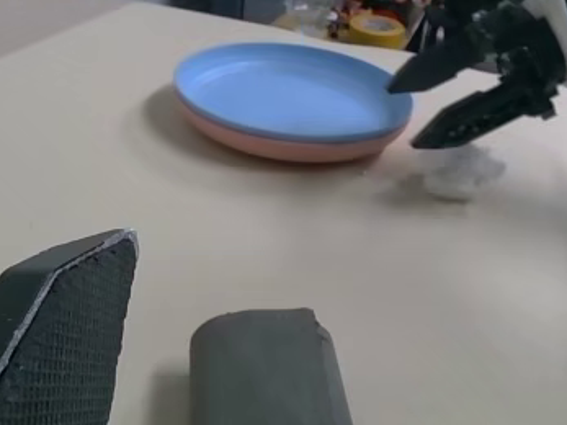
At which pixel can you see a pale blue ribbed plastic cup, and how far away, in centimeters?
I can't find the pale blue ribbed plastic cup in this picture.
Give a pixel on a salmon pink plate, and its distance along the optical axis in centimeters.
x=270, y=144, 45.1 centimetres
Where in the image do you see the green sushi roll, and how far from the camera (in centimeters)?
I can't find the green sushi roll in this picture.
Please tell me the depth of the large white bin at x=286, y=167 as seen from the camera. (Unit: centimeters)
I can't find the large white bin in this picture.
